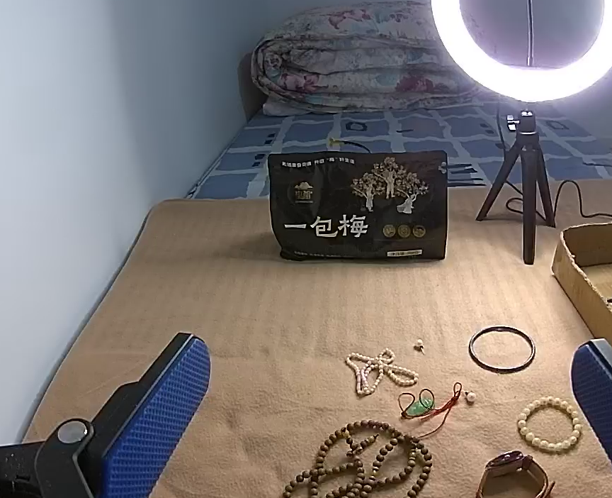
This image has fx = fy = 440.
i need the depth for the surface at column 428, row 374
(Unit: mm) About 406 millimetres.
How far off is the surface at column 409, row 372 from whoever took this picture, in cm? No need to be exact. I'd estimate 41 centimetres.
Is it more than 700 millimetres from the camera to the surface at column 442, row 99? Yes.
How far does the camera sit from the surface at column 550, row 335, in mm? Its depth is about 413 millimetres.
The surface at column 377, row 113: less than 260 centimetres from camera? Yes.
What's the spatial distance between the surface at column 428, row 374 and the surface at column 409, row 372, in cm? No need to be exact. Best guess: 2 centimetres.
